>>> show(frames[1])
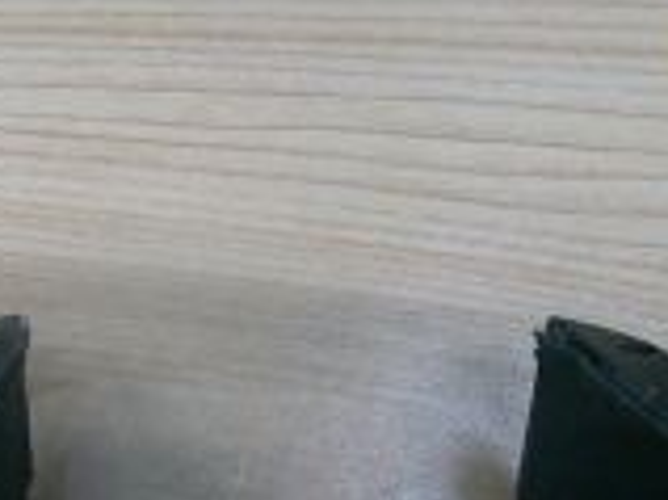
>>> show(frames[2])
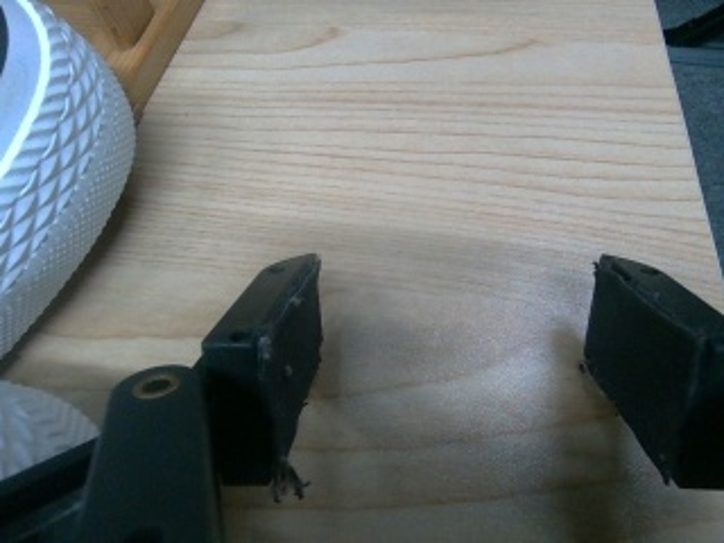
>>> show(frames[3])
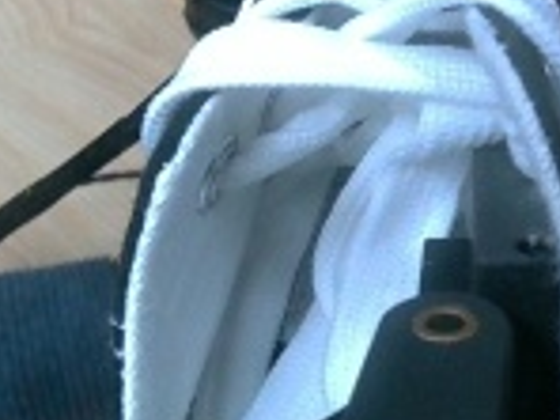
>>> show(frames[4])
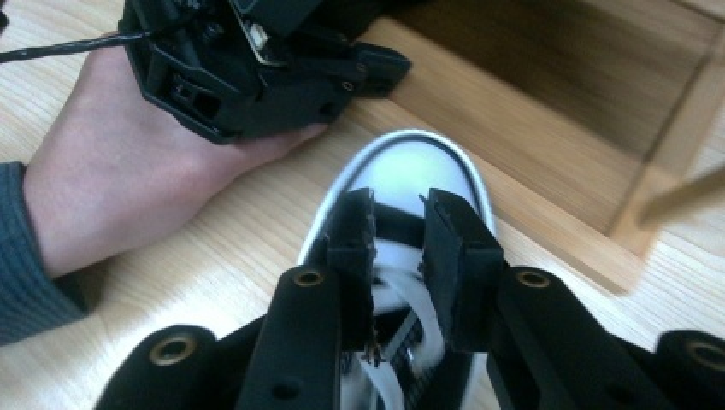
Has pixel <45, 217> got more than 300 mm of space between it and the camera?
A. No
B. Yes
A
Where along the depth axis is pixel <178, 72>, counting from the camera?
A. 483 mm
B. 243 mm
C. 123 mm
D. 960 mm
C
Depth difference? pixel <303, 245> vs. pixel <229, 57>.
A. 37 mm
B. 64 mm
B
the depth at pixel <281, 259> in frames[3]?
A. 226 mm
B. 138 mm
B
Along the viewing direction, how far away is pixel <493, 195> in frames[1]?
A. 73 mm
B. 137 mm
B
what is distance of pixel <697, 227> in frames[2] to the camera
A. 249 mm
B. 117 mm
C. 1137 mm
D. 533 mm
B
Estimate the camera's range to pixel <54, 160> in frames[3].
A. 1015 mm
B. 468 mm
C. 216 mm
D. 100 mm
B
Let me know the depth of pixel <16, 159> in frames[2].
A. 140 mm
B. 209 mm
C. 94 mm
C
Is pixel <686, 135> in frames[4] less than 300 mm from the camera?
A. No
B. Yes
B
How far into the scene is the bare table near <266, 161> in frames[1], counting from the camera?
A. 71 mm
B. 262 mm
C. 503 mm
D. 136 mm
D
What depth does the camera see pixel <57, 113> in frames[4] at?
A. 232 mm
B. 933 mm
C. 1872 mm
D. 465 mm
A
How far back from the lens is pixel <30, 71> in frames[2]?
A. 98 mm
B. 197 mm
A
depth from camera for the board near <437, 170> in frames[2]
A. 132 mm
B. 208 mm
A
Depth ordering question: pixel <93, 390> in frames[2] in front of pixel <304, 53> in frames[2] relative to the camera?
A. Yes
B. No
A
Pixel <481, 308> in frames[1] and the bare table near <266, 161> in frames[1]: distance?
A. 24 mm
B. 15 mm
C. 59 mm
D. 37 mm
D
